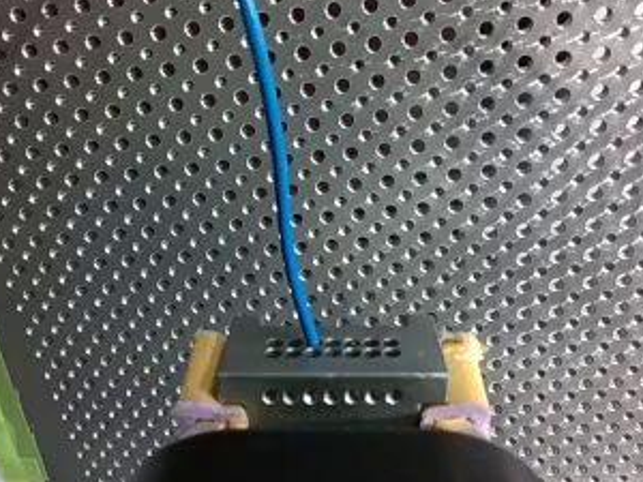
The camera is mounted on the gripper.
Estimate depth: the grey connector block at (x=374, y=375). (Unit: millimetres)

Roughly 108mm

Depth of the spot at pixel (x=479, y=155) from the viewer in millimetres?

Roughly 380mm

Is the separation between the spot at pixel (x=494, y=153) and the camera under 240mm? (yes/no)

No

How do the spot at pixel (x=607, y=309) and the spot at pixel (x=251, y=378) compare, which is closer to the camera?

The spot at pixel (x=251, y=378)

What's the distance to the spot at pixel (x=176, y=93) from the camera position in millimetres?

Roughly 384mm

